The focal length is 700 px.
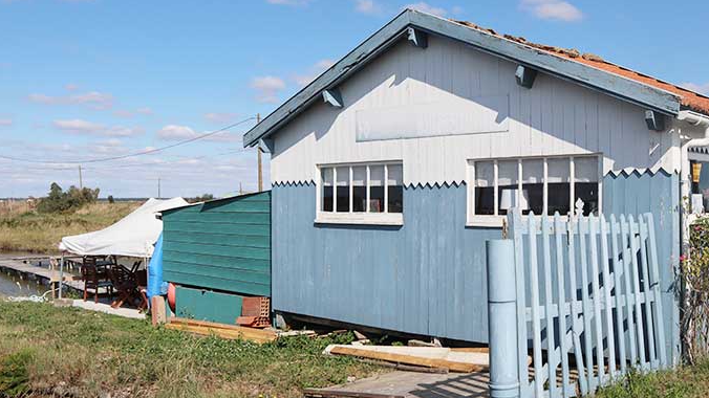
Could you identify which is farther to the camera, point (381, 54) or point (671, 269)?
point (381, 54)

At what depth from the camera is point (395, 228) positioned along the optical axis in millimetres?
9808

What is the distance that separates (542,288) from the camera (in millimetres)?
8242

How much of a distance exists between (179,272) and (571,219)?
10.0 meters

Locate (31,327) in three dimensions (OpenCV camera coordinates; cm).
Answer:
(-614, 246, 1400)

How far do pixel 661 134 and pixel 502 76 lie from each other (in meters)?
2.17

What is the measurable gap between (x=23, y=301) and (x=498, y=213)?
44.9ft

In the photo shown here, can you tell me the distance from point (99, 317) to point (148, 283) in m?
1.16

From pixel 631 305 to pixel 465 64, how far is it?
3903 mm

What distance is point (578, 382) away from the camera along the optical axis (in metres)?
6.03

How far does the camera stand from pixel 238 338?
10.9 metres

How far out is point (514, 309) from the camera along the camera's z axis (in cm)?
521

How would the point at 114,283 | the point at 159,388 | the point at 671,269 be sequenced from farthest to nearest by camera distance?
the point at 114,283, the point at 159,388, the point at 671,269

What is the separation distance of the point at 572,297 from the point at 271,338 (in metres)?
5.86

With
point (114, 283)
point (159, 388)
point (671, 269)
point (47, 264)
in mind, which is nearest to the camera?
point (671, 269)

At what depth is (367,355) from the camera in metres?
8.93

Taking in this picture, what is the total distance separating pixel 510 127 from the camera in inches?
336

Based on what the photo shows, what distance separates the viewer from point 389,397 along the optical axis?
660 cm

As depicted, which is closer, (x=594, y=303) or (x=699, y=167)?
(x=594, y=303)

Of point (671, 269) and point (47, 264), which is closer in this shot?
point (671, 269)

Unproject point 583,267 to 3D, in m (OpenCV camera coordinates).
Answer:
(1.99, 0.59, 5.96)

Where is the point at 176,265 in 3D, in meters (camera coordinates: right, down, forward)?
(-3.53, 1.33, 14.39)

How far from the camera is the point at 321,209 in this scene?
36.4ft
